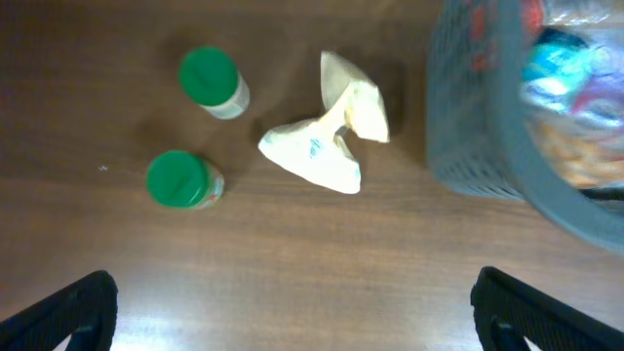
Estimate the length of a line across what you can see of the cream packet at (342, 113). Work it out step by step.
True span ≈ 14.4 cm
Edges: (302, 177), (366, 77)
Span in the image = sqrt((366 - 302)^2 + (177 - 77)^2) = 119 px
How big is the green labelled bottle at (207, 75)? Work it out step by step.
True span ≈ 9.6 cm
Edges: (187, 55), (243, 111)
Span in the image = sqrt((243 - 187)^2 + (111 - 55)^2) = 79 px
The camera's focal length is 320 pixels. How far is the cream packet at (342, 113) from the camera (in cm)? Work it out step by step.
Distance = focal length * true span / span in the image = 320 * 14.4 / 119 = 38.7 cm
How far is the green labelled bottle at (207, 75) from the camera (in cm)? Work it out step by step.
Distance = focal length * true span / span in the image = 320 * 9.6 / 79 = 38.9 cm
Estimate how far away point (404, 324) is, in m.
0.41
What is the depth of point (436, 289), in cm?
41.3
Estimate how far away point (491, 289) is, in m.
0.09
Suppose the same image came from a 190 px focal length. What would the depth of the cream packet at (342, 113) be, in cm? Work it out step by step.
Distance = focal length * true span / span in the image = 190 * 14.4 / 119 = 23.0 cm
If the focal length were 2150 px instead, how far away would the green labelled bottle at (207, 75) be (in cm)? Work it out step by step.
Distance = focal length * true span / span in the image = 2150 * 9.6 / 79 = 261.3 cm
